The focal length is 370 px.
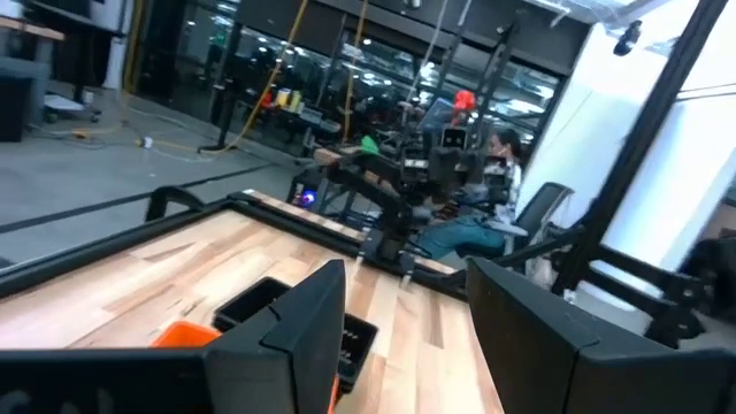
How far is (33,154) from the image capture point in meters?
2.77

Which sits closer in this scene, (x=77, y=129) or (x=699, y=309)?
(x=699, y=309)

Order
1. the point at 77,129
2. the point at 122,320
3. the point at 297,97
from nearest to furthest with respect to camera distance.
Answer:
the point at 122,320 < the point at 77,129 < the point at 297,97

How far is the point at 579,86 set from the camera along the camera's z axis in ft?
14.36

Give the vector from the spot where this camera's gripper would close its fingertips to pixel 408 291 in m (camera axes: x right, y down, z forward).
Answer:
(0.064, 0.141, 0.631)

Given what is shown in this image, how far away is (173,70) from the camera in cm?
492.0

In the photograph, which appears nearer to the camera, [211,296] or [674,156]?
[211,296]

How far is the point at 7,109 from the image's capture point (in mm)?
2755

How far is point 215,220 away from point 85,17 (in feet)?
14.55

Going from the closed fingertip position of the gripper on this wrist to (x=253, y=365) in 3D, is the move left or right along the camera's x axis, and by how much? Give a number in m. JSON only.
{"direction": "left", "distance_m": 0.024}

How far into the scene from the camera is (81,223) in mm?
2126

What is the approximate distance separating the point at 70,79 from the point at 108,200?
2.49m

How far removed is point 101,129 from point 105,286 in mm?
4344

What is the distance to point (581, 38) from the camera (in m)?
4.44

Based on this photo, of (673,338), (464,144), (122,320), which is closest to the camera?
(122,320)

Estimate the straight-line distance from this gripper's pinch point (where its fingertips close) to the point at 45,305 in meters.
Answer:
0.46

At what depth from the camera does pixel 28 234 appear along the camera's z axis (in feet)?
6.12

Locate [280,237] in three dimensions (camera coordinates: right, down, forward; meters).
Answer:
(-0.190, 0.055, 0.775)

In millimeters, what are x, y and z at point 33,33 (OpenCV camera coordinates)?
(-2757, -1448, 3016)

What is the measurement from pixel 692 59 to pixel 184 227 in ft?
3.10

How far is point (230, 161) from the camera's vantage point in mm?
4568

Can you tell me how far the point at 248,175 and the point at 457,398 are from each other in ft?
13.20

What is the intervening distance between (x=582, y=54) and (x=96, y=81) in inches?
225.54

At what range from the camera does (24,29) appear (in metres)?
2.93

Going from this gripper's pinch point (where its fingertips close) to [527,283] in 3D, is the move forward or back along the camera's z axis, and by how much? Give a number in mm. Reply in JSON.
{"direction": "back", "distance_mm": 23}

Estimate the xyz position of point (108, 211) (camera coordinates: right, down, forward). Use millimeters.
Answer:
(-1704, -1, 2391)
